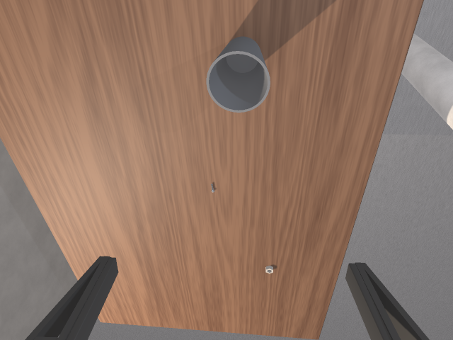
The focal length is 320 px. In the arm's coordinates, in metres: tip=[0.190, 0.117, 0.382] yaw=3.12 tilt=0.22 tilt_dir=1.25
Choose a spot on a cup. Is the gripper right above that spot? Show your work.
Cup: at (238, 76)
Going straight down, the gripper lands at: (255, 10)
Offset right in the image: about -0.019 m
Offset up in the image: about -0.080 m
Image right, in the arm's axes = (cos(yaw), sin(yaw)) = (cos(3.12), sin(3.12)) = (-1.000, 0.022)
Image up, in the arm's axes = (-sin(yaw), cos(yaw)) = (-0.022, -1.000)
Move = offset right * image right + offset up * image up = -0.019 * (-1.000, 0.022) + (-0.080) * (-0.022, -1.000) = (0.021, 0.080) m
Goal = tip + move = (0.190, 0.117) + (0.021, 0.080) = (0.211, 0.197) m
Distance to move = sqrt(0.021^2 + 0.080^2) = 0.083 m
Lined up (within 0.02 m)? 0.083 >= 0.02, so no
